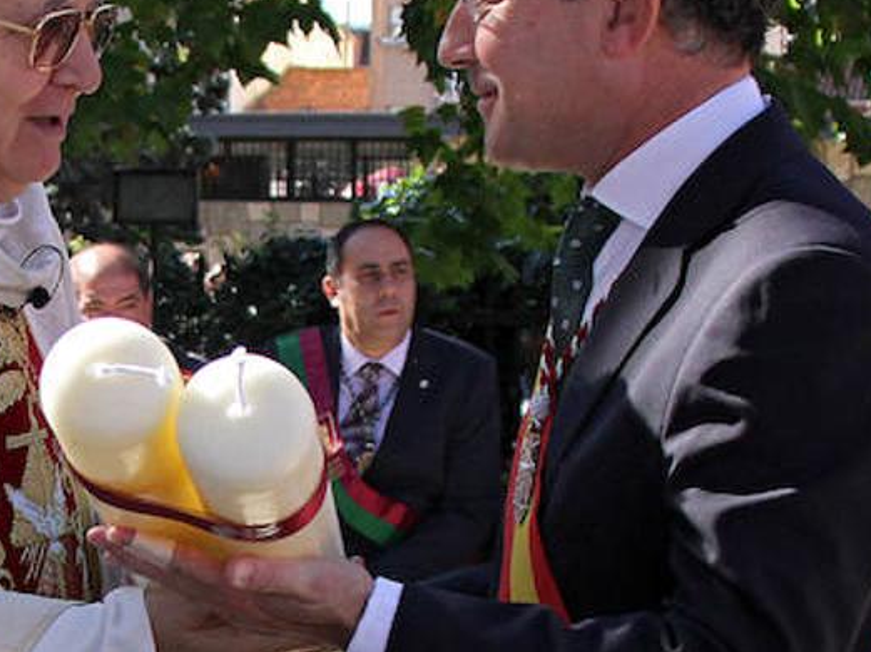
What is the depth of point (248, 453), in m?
1.765
